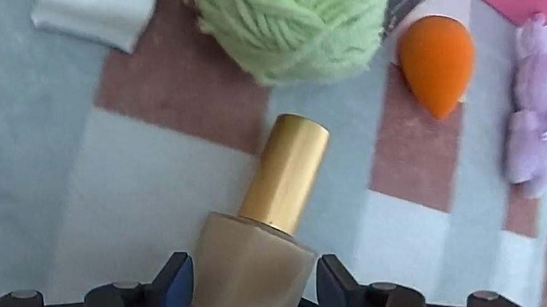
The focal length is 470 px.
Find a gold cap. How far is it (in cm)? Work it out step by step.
Location: (286, 172)
Opposite edges: (258, 161), (314, 183)
Size in the image = √((314 - 258)² + (183 - 161)²) = 60 px
Physical size ≈ 2.1 cm
Distance from the camera = focal length · physical size / size in the image = 470 · 2.1 / 60 = 16.4 cm
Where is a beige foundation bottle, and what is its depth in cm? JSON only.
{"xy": [247, 278], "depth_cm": 14.6}
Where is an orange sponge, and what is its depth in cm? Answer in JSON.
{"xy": [438, 63], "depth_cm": 21.0}
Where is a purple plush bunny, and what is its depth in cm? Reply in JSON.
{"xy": [544, 110], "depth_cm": 26.4}
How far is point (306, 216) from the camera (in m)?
0.205
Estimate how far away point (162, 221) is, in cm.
17.2
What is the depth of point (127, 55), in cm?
16.8
